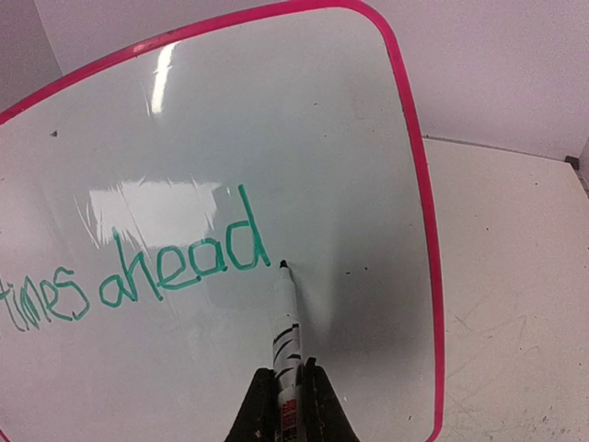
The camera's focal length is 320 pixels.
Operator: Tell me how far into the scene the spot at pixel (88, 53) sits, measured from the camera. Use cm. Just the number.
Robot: 55.6
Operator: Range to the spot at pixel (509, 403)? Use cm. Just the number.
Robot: 20.0
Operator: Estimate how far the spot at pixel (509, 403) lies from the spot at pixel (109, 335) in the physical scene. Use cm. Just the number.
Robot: 30.8
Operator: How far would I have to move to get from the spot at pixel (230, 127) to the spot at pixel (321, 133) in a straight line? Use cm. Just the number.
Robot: 3.6
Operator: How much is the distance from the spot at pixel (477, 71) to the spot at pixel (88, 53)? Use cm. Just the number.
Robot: 78.0
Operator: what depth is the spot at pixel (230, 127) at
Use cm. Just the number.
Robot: 12.1
